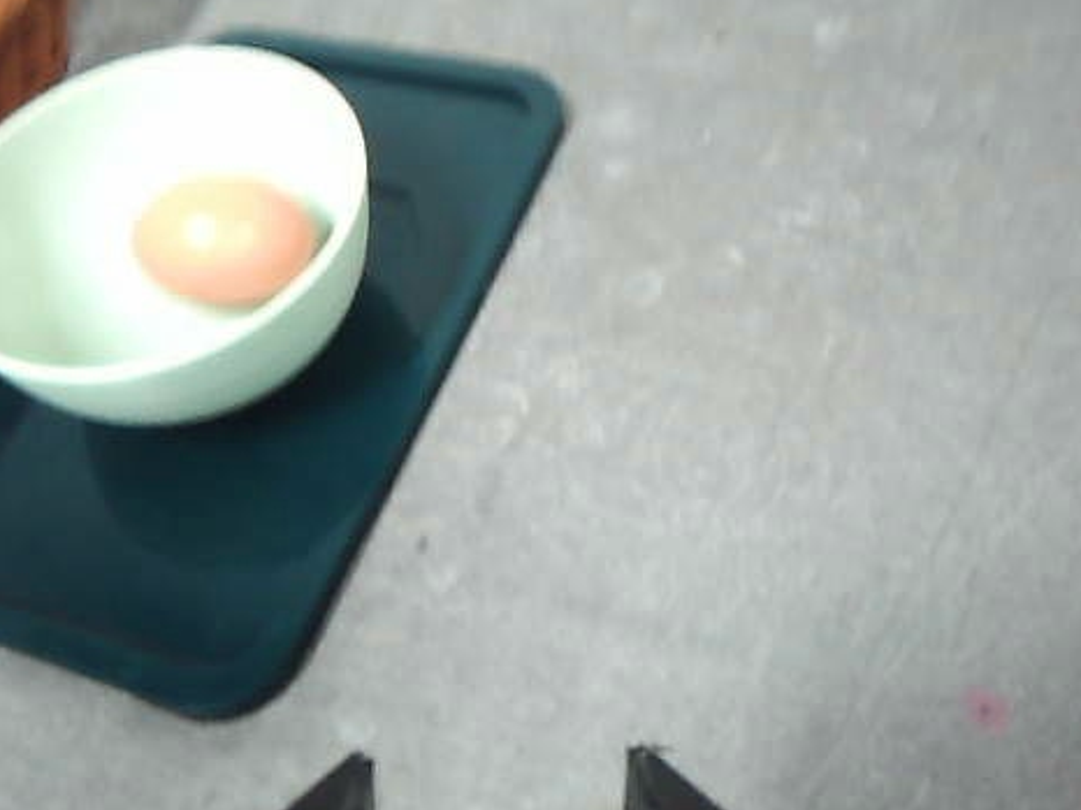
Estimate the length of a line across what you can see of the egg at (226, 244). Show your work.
True size ≈ 4.3 cm
Edges: (226, 177), (226, 305)
Apparent size = 305 − 177 = 128 px
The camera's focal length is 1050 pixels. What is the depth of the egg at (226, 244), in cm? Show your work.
Depth = focal length × true size / apparent size = 1050 × 4.3 / 128 = 35.3 cm
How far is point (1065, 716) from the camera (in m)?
0.266
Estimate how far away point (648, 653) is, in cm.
28.8
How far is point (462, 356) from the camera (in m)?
0.346
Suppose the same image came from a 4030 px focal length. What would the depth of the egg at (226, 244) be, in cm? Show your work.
Depth = focal length × true size / apparent size = 4030 × 4.3 / 128 = 135.4 cm
